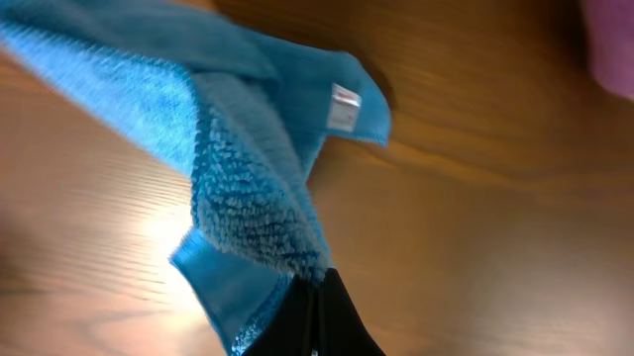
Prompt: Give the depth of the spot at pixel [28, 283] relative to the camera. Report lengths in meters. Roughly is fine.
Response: 0.30 m

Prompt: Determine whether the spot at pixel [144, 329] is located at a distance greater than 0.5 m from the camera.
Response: no

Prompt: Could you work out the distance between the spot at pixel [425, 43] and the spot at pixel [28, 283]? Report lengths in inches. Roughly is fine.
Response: 17 in

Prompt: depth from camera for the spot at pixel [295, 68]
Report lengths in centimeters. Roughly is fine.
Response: 26 cm

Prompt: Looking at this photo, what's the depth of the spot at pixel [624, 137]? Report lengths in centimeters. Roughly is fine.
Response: 30 cm

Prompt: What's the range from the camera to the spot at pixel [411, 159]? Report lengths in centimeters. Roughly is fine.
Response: 29 cm

